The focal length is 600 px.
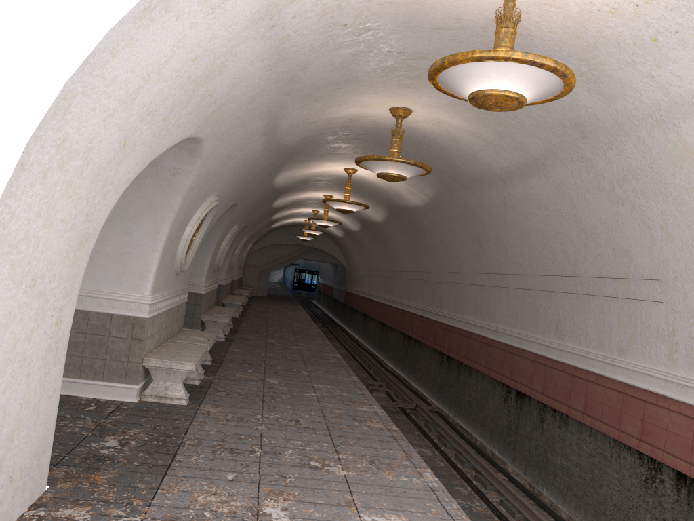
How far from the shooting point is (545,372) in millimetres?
9009

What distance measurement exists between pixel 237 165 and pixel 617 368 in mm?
5492

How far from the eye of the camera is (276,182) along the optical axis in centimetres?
1272

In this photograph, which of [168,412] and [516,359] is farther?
[516,359]

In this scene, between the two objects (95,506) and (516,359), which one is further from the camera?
(516,359)

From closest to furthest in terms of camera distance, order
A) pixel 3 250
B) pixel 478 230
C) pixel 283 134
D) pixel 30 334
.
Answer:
pixel 3 250 → pixel 30 334 → pixel 283 134 → pixel 478 230

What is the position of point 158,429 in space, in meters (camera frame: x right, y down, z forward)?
(-1.88, 1.68, 6.00)

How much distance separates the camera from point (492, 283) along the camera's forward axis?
11261 millimetres

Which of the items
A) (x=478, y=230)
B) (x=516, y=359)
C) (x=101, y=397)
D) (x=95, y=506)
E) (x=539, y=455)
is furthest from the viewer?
(x=478, y=230)

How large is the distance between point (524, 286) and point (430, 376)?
5.94 metres

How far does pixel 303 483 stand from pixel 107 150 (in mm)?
3074

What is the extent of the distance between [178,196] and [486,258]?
6459mm

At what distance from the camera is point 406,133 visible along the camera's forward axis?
9.03m

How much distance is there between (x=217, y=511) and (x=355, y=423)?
326 centimetres

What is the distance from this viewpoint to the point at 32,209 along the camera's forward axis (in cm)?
306

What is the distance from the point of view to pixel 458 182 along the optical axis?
33.5 ft

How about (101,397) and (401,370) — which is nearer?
(101,397)

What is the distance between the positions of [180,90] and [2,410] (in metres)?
2.28

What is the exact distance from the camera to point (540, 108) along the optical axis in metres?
6.33

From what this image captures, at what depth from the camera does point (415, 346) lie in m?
17.1

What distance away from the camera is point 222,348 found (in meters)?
12.0

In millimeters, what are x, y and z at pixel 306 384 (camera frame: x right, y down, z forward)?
(-628, 1938, 9367)

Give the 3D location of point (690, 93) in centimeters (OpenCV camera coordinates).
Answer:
(267, -130, 468)
